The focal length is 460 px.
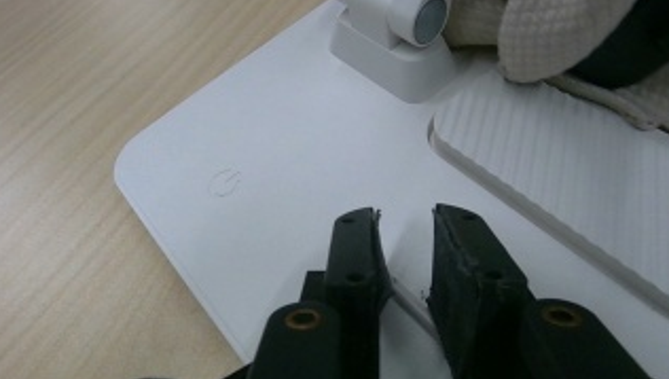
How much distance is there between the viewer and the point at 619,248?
10.2 centimetres

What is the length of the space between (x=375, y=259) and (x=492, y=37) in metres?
0.093

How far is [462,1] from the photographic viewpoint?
0.134 m

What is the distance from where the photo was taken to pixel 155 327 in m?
0.135

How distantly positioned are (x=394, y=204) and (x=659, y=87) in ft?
0.262

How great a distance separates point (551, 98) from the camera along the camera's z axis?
13.1 centimetres

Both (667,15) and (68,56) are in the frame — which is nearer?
(667,15)

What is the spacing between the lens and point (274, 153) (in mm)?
146

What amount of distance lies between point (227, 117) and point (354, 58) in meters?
0.047

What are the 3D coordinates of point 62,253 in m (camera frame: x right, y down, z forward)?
(-0.090, 0.021, 0.158)

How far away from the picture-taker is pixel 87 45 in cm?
23.0

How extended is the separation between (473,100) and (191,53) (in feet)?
0.431

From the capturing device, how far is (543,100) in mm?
131

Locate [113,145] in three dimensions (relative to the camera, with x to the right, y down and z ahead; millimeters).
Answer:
(-85, -17, 185)

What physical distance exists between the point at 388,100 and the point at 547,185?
0.057m

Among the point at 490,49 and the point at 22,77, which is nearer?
the point at 490,49

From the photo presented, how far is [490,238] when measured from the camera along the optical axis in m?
0.081

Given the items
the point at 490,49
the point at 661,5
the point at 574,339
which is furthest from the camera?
the point at 490,49

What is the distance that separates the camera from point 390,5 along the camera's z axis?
0.428 ft

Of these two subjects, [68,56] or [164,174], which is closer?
[164,174]

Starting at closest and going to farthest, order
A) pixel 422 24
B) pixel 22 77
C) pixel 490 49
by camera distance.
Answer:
pixel 422 24, pixel 490 49, pixel 22 77

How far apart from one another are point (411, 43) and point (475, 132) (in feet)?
0.103

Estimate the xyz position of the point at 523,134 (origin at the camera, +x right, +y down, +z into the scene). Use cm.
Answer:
(5.3, -1.5, 12.5)
